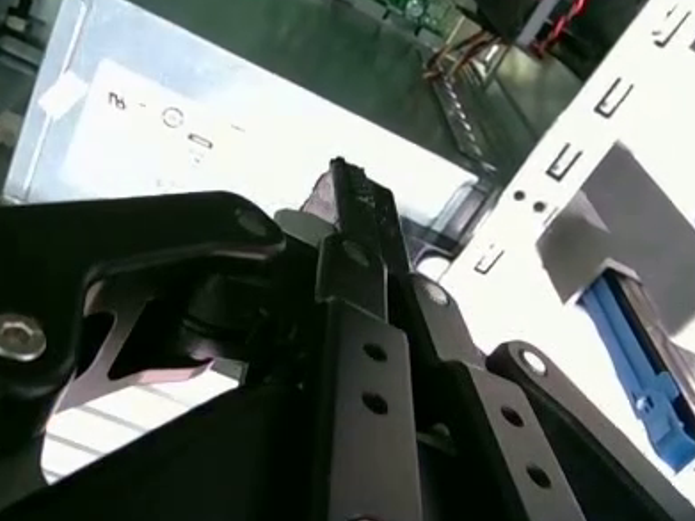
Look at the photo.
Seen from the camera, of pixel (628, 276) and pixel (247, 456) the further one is pixel (628, 276).
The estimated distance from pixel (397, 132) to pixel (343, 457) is 16 cm.
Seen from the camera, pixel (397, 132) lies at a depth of 22 cm.
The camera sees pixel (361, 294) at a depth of 11 cm.
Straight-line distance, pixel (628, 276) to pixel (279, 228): 31 cm.
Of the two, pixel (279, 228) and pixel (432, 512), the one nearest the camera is pixel (432, 512).
